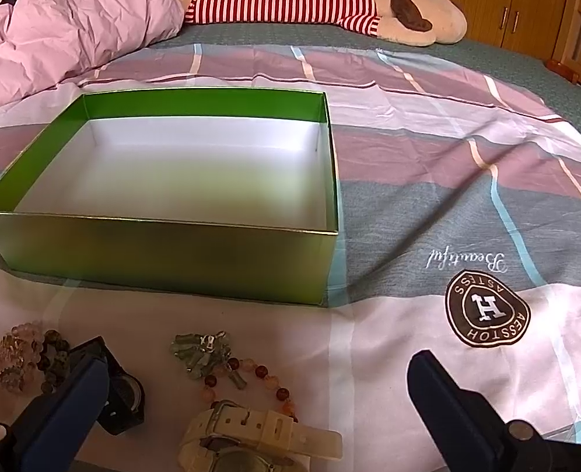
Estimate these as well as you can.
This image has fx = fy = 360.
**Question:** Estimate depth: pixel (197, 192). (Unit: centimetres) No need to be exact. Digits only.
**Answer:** 33

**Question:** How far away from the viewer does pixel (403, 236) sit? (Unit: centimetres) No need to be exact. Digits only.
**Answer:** 31

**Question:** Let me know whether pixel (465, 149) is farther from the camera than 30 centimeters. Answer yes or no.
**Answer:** yes

